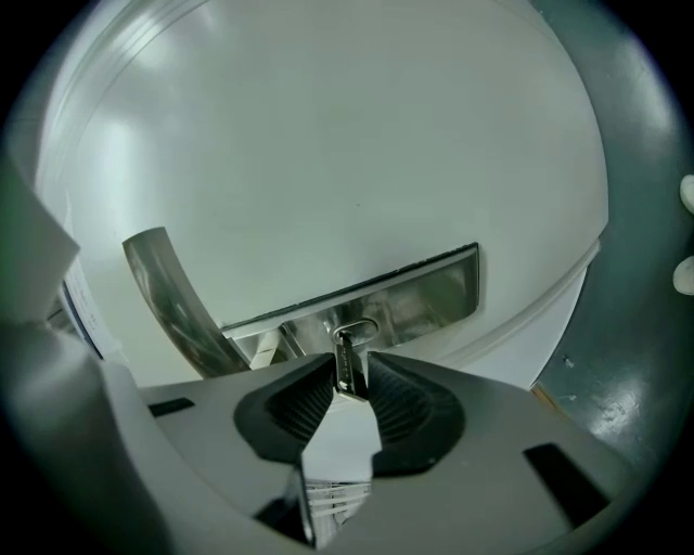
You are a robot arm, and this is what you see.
Checking: how far is pixel (414, 153) from my camera right now?
[A] 37 millimeters
[B] 206 millimeters
[C] 65 millimeters
[D] 116 millimeters
=> D
In this picture, how far from the camera is pixel (376, 399)?
[A] 197 millimeters
[B] 91 millimeters
[C] 134 millimeters
[D] 62 millimeters
=> B
What depth does the camera see pixel (374, 205) at?
[A] 235 millimeters
[B] 74 millimeters
[C] 131 millimeters
=> C
Work out which of pixel (251, 301) and pixel (337, 182) is closer to the camera.
[A] pixel (251, 301)
[B] pixel (337, 182)
=> B
what depth is pixel (303, 257) at
[A] 98 millimeters
[B] 68 millimeters
[C] 141 millimeters
=> C
How far are pixel (376, 399) and pixel (414, 153) from each other?
[A] 447 millimeters
[B] 292 millimeters
[C] 125 millimeters
[D] 191 millimeters
=> D
Please report the distance between the lens and pixel (235, 266).
[A] 138 millimeters
[B] 199 millimeters
[C] 96 millimeters
=> A
